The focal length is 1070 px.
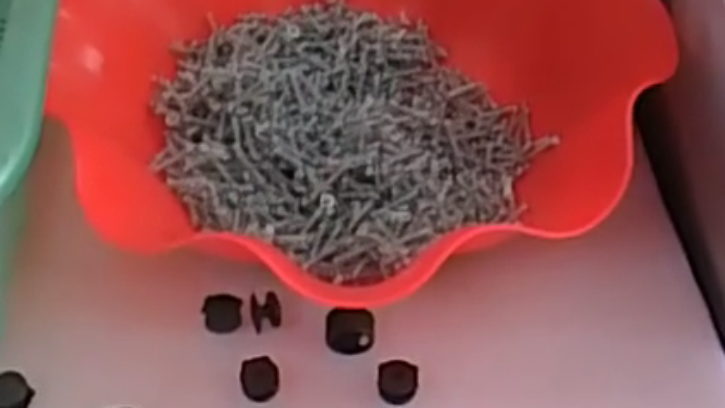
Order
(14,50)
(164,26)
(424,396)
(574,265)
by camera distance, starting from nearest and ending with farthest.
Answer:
(14,50) → (424,396) → (574,265) → (164,26)

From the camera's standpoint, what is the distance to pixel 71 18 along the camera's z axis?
429mm

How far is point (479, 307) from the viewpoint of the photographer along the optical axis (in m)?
0.38

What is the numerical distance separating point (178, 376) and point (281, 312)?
0.138 ft

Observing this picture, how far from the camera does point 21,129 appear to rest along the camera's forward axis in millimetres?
304

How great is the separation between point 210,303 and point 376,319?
2.30 inches

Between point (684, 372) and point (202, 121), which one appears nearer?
point (684, 372)

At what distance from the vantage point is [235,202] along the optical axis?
393 mm

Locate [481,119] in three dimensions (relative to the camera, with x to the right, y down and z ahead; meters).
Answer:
(0.048, -0.034, 0.430)

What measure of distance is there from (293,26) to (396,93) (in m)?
0.05

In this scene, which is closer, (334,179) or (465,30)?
(334,179)

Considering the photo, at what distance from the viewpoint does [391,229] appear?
37.2 centimetres

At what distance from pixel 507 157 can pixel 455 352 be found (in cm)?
8.6

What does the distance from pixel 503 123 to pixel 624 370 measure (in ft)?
0.37

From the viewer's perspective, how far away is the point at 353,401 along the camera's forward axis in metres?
0.36

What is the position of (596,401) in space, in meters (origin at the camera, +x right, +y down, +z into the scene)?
(0.078, 0.066, 0.360)

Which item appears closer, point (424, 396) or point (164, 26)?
point (424, 396)

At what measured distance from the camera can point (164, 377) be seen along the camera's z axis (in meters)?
0.37

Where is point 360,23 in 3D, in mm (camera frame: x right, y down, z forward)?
(-1, -78, 460)

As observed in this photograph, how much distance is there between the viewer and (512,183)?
0.40 meters

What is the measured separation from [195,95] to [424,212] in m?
0.11

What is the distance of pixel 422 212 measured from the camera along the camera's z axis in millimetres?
378

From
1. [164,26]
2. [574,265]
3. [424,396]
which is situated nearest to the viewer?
[424,396]
